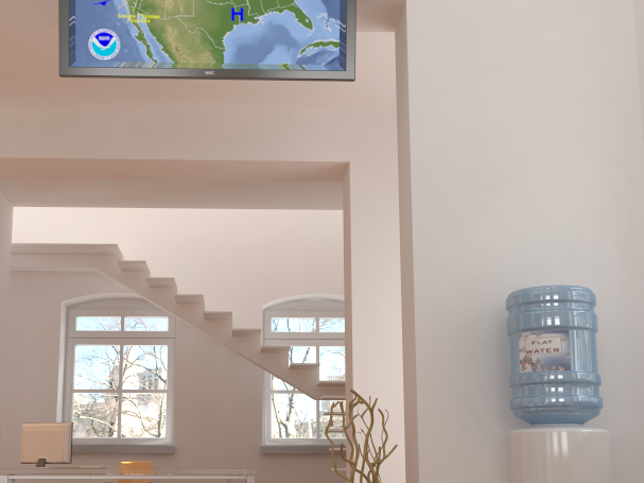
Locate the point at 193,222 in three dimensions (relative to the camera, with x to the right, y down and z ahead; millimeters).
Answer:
(-1494, -221, 10904)

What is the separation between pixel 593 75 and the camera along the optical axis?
4674mm

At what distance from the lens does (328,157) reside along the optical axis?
7.05 m

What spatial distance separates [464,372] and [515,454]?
0.50 metres

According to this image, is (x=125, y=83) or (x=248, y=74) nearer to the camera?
(x=248, y=74)

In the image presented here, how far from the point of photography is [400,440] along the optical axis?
21.6 feet

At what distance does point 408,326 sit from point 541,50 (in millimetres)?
1493

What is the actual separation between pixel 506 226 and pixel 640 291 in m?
0.68

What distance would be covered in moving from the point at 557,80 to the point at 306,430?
863cm

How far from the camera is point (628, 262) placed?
4.46 meters

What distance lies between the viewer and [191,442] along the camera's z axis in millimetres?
10303

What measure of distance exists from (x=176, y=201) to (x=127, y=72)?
506 cm

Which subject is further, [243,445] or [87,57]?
[243,445]

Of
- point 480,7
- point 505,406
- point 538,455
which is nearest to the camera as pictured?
point 538,455

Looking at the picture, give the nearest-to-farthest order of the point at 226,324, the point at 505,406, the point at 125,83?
1. the point at 505,406
2. the point at 125,83
3. the point at 226,324

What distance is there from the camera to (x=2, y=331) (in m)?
9.07

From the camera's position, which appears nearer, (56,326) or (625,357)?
(625,357)

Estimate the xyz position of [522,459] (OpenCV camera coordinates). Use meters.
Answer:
(0.82, 0.89, 3.85)

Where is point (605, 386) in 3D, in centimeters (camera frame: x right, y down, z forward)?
(128, 66, 431)

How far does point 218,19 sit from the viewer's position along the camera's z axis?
4449mm

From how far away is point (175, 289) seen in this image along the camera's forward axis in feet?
32.9

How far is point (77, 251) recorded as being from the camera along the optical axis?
9831mm

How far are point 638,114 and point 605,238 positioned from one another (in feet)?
2.12
